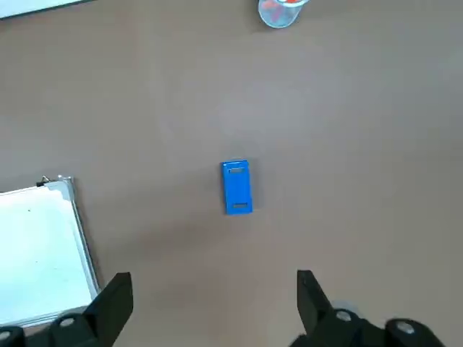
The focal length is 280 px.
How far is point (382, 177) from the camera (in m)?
0.597
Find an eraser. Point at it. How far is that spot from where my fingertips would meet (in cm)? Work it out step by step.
Where the fingertips would meet: pixel (217, 272), depth ≈ 15.6 cm
Eraser: pixel (236, 188), depth ≈ 55.5 cm
Forward = object depth - fingertip depth = 55.5 - 15.6 = 39.9 cm
Right of the fingertips ≈ 1.7 cm
Down from the fingertips ≈ -2.8 cm
Total distance = √(forward² + right² + down²) = √(39.9² + 1.7² + (-2.8)²) = 40.0 cm
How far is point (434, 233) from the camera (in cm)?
61.5
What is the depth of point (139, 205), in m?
0.592
